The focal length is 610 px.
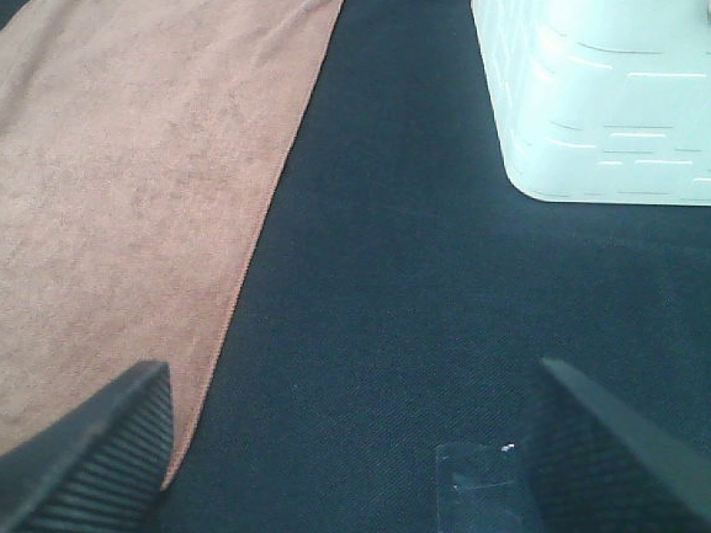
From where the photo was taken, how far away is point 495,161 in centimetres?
50.8

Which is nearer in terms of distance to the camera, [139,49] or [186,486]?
[186,486]

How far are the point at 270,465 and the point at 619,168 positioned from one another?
317mm

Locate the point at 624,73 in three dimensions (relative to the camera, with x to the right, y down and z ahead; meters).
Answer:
(0.163, -0.118, 0.377)

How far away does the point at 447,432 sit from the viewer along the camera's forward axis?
14.36 inches

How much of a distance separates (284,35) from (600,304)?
1.292 ft

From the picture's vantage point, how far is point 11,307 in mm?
400

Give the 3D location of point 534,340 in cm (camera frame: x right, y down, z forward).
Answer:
(11.6, 4.8, 40.5)

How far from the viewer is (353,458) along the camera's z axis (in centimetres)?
35.3

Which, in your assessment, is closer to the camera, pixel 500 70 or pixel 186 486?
pixel 186 486

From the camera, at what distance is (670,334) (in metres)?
0.413

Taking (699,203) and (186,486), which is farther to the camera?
(699,203)

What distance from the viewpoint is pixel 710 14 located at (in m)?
0.338

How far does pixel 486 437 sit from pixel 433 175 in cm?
21.8

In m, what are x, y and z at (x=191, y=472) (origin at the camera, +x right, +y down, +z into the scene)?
(-0.090, 0.113, 0.344)

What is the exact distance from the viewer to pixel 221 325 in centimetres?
40.0

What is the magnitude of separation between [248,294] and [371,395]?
4.26 inches

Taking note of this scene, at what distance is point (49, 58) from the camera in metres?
0.560

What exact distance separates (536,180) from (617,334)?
12.9 centimetres

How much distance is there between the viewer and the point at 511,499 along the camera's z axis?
344 mm

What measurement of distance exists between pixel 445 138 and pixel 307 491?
0.313 meters
